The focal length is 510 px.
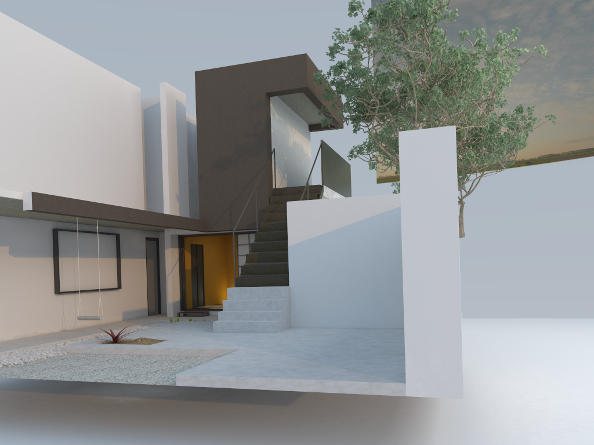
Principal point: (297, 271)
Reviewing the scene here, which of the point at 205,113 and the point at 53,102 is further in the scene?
the point at 205,113

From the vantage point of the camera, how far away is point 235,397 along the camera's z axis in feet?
23.9

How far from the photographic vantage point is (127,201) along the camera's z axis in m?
12.4

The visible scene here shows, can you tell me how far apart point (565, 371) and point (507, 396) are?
205cm

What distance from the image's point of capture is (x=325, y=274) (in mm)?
8924

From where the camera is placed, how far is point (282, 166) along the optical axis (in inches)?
490

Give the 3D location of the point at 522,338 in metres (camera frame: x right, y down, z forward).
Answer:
(5.30, 1.58, 12.03)

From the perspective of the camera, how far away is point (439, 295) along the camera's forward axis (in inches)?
176

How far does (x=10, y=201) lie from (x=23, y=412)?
2.93m

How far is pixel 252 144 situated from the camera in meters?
11.6

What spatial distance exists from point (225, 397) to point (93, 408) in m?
1.77

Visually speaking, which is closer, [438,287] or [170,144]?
[438,287]

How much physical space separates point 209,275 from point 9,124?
6582 millimetres

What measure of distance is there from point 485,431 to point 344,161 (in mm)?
9561

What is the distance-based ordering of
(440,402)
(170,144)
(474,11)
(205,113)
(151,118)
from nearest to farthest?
(440,402), (205,113), (170,144), (151,118), (474,11)

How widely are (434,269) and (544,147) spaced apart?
58.2 feet

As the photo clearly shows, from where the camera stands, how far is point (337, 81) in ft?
35.3

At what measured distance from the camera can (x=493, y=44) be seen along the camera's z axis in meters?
20.5

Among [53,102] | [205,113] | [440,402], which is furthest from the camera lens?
[205,113]

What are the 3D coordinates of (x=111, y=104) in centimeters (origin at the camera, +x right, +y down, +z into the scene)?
(-431, -387, 1187)

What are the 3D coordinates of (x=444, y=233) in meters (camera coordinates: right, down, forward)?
(1.28, -0.32, 4.45)

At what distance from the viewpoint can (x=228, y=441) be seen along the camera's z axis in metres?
5.43

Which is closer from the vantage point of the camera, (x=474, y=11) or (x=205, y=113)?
(x=205, y=113)
